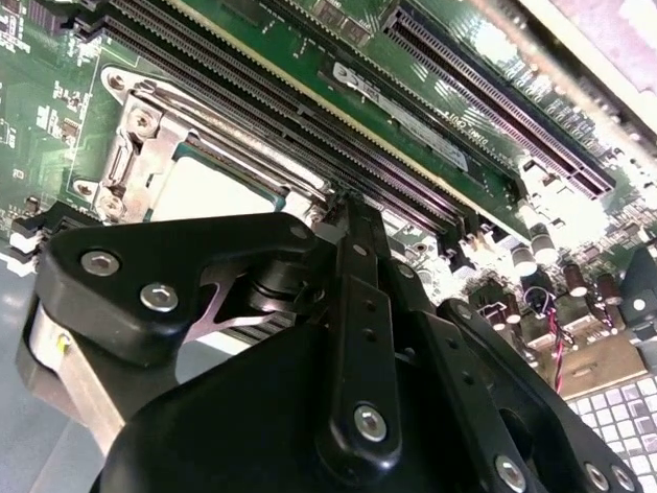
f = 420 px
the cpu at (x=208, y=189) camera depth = 0.15 m
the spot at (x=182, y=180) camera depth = 0.15 m
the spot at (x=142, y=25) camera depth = 0.12 m
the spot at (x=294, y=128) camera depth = 0.14 m
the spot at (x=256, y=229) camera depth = 0.10 m
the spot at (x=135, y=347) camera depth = 0.07 m
